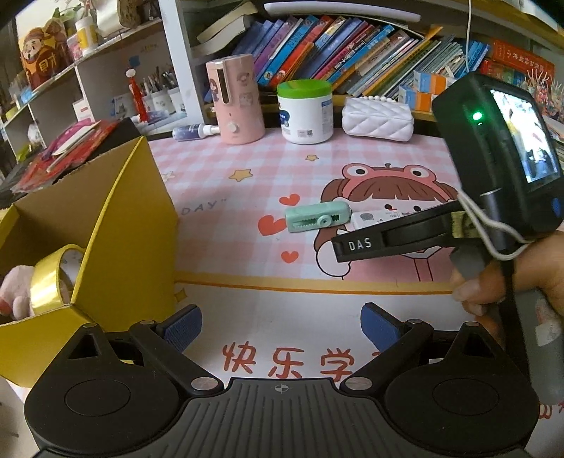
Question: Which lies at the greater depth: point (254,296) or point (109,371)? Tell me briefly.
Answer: Of point (254,296) and point (109,371), the one farther from the camera is point (254,296).

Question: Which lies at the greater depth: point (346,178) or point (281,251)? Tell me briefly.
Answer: Of point (346,178) and point (281,251), the one farther from the camera is point (346,178).

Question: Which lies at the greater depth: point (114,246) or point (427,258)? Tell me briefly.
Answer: Of point (114,246) and point (427,258), the one farther from the camera is point (427,258).

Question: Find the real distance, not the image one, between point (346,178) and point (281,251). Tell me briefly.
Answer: Going straight from point (346,178) to point (281,251) covers 0.151 m.

